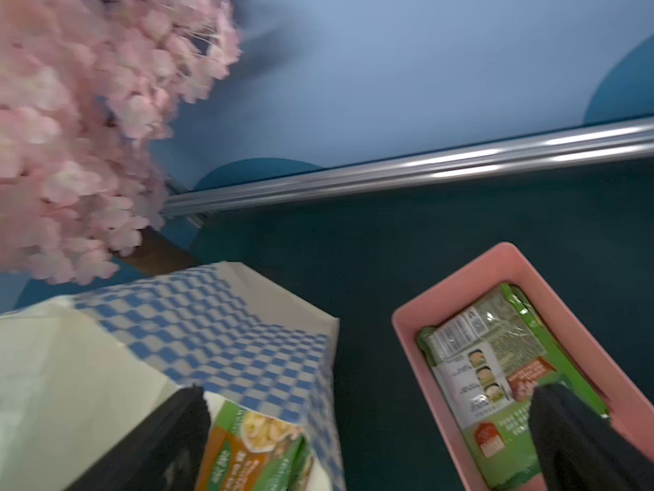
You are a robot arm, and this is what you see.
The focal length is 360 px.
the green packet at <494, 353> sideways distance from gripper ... 6 inches to the right
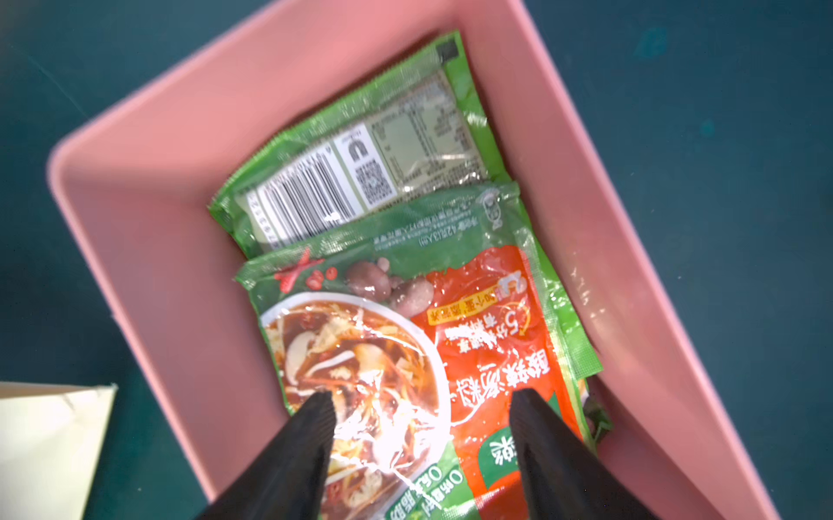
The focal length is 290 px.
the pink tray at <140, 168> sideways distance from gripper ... 4 inches to the left
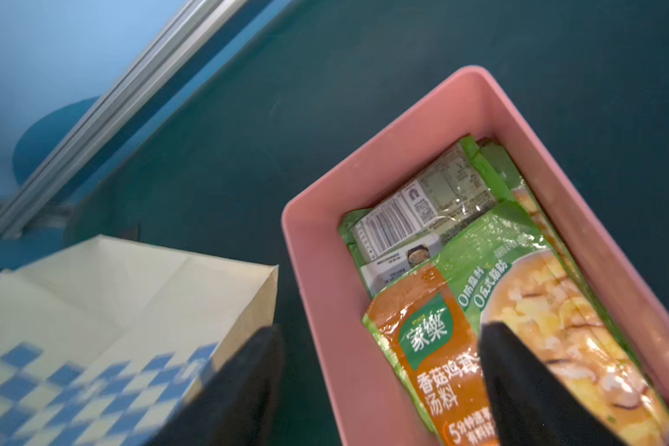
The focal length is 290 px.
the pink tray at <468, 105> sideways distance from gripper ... 2 inches to the right
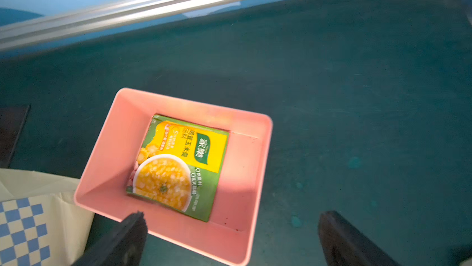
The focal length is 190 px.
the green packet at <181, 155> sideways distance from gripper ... 3 inches to the left
